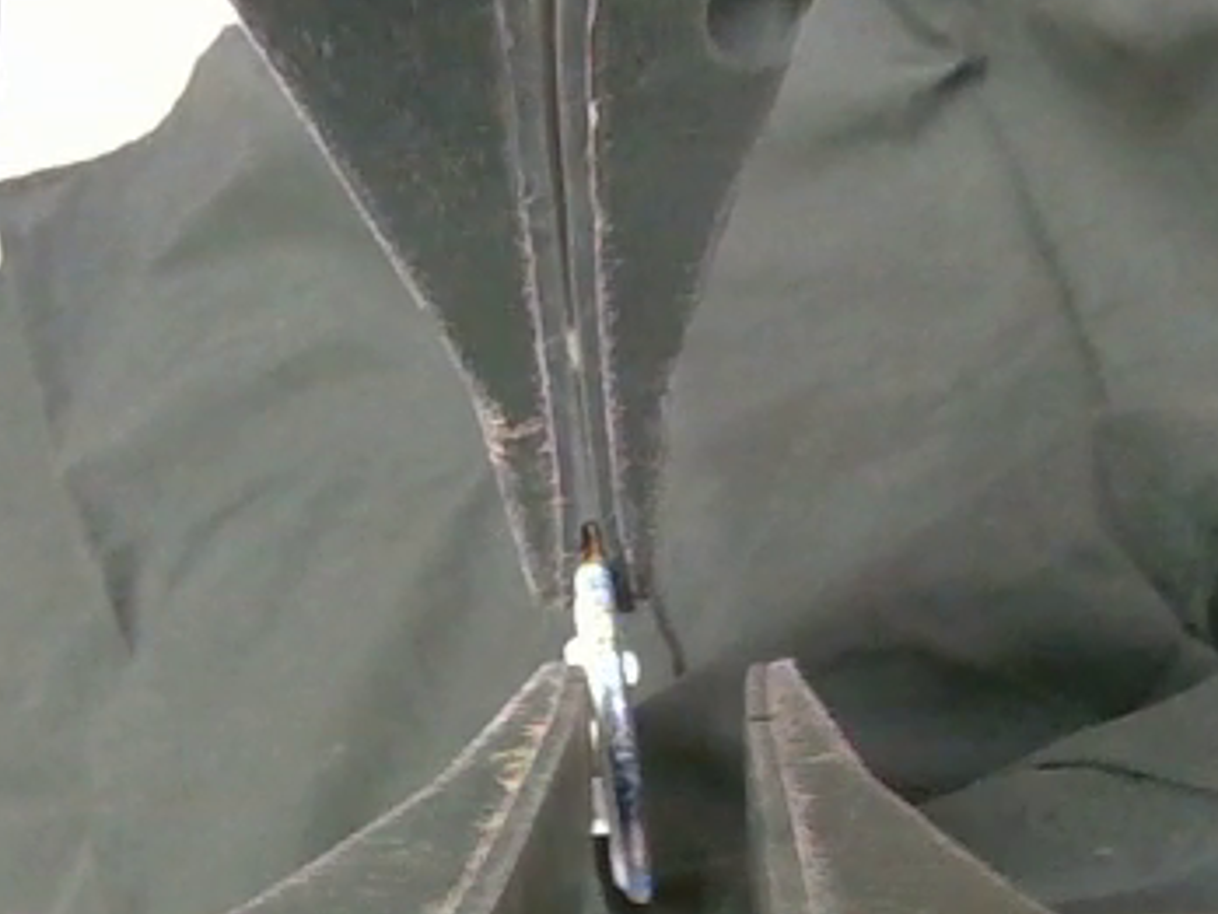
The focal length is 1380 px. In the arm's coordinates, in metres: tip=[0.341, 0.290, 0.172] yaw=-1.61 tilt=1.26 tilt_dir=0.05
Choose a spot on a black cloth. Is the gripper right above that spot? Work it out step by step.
Black cloth: at (1121, 372)
Spot straight below the gripper: (903, 871)
Error right in the picture ≈ 0.056 m
Error up in the picture ≈ 0.103 m
Picture right, in the arm's axes = (cos(yaw), sin(yaw)) = (cos(-1.61), sin(-1.61)) = (-0.039, -0.999)
Picture up, in the arm's axes = (-sin(yaw), cos(yaw)) = (0.999, -0.039)
Move = error right × picture right + error up × picture up = 0.056 × (-0.039, -0.999) + 0.103 × (0.999, -0.039) = (0.101, -0.060) m
Target = tip + move = (0.341, 0.290) + (0.101, -0.060) = (0.442, 0.230) m
Length of the move = √(0.101² + (-0.060)²) = 0.117 m
Lined up (within 0.02 m)? 0.117 ≥ 0.02, so no
